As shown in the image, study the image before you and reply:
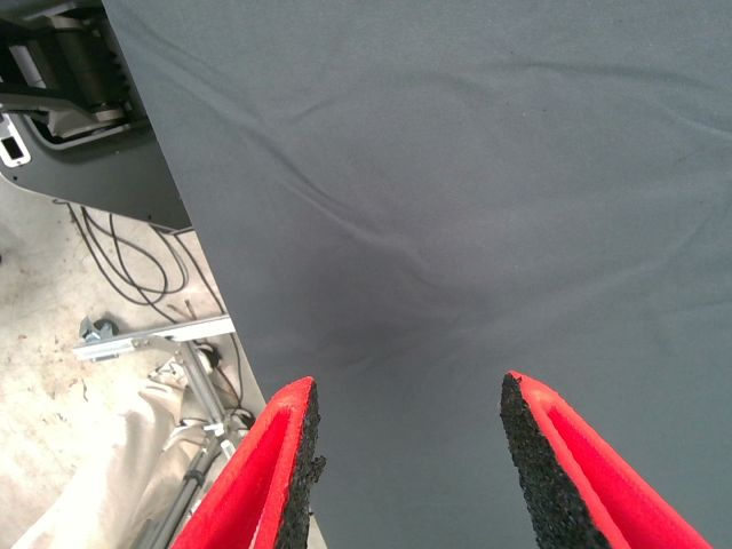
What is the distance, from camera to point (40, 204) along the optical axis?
1213 mm

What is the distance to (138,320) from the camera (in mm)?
1337

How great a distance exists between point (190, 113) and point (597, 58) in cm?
21.3

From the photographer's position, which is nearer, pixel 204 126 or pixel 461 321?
pixel 204 126

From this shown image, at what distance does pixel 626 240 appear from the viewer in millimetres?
249

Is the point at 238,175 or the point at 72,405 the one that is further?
the point at 72,405

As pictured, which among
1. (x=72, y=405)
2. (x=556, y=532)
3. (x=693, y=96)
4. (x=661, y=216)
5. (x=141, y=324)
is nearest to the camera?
(x=556, y=532)

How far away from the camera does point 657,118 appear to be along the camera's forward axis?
0.22m

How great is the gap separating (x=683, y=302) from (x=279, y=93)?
26.3 cm

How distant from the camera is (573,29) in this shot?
211 mm

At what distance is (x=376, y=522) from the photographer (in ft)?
1.17

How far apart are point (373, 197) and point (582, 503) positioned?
20.8 centimetres

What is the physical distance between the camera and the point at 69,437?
61.13 inches

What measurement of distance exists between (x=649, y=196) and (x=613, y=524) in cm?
23.0

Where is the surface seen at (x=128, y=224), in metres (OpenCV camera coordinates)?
(-0.672, -0.160, 1.225)

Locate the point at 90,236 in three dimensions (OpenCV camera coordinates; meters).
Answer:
(-0.790, -0.130, 1.241)

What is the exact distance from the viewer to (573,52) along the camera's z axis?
0.21 metres

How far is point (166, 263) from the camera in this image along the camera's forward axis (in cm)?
126.6

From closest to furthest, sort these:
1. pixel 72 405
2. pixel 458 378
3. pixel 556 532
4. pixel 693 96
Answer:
pixel 556 532
pixel 693 96
pixel 458 378
pixel 72 405

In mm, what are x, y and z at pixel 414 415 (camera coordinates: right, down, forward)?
(32, 95, 312)

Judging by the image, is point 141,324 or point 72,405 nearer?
point 141,324

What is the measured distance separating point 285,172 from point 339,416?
6.88 inches

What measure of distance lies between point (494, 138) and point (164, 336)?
1191 mm
